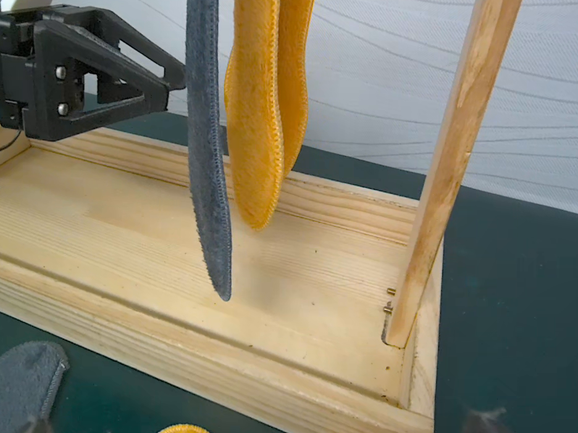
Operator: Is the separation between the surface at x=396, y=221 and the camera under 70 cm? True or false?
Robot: true
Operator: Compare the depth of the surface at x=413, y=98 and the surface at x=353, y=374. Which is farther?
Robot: The surface at x=413, y=98 is the farther one.
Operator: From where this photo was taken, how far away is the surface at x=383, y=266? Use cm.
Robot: About 45.4 cm.
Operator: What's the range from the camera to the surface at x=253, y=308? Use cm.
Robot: It's 39.3 cm away.
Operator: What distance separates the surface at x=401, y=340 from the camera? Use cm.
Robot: Looks like 37.2 cm.
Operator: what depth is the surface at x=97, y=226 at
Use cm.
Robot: The depth is 45.5 cm.
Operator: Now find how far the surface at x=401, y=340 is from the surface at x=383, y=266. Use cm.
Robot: Looks like 9.6 cm.
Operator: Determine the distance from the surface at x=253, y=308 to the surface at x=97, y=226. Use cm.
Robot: Somewhere around 20.7 cm.
